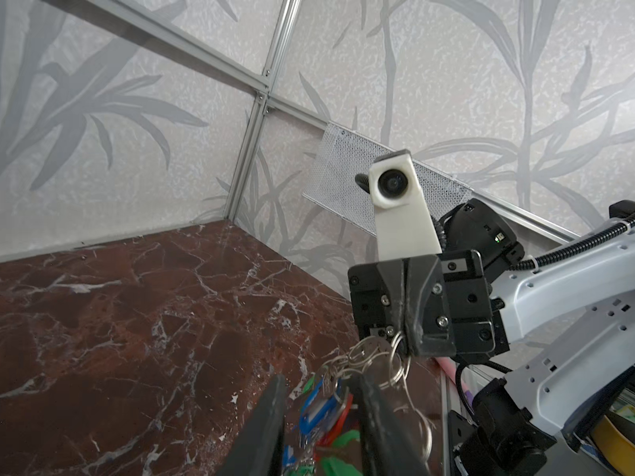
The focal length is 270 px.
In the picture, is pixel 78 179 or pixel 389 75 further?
pixel 389 75

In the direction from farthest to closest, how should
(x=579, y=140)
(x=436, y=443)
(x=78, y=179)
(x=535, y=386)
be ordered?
(x=579, y=140), (x=78, y=179), (x=436, y=443), (x=535, y=386)

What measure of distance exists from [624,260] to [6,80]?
0.765m

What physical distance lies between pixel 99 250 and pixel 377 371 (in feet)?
1.911

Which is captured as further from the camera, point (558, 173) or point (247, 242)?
point (247, 242)

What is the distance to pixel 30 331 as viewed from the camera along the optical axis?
0.348 metres

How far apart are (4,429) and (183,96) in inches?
22.42

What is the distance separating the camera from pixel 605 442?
0.557m

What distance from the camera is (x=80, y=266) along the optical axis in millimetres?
464

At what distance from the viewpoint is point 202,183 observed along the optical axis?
759 millimetres

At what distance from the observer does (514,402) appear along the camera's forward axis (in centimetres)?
35.8

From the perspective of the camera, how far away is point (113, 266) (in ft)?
1.621

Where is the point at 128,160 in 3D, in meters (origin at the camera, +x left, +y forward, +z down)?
(0.387, 0.554, -0.148)

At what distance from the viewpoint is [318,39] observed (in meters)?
0.709

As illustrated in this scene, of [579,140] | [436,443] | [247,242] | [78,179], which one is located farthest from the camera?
[247,242]

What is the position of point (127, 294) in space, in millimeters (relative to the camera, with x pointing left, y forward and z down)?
(318, 454, 89)

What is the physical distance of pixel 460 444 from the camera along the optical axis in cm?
44.6

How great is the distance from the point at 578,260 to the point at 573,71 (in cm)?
48.4

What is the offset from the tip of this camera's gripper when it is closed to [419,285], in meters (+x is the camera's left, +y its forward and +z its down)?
(-0.063, 0.073, -0.023)

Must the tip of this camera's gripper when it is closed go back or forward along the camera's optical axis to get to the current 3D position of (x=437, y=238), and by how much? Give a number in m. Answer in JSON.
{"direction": "forward", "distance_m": 0.119}

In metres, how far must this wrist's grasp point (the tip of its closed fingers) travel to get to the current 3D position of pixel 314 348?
0.455

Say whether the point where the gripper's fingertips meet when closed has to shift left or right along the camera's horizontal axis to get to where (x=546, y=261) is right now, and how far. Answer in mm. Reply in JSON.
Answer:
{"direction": "right", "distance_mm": 242}

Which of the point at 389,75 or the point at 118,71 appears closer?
the point at 118,71

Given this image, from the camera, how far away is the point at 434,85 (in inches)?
24.55

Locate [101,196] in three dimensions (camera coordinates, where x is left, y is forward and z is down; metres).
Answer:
(0.430, 0.538, -0.078)

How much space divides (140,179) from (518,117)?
2.739 ft

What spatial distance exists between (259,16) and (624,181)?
0.871 metres
